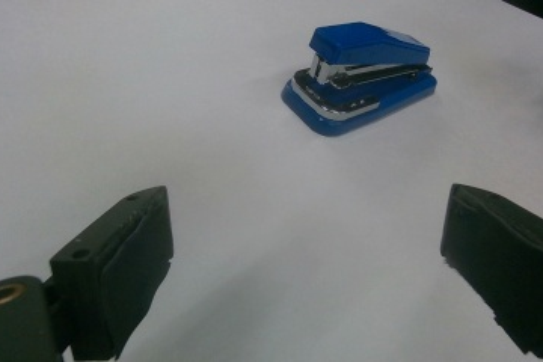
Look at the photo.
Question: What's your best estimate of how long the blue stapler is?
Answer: 0.112 meters

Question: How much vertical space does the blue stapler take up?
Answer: 0.056 meters

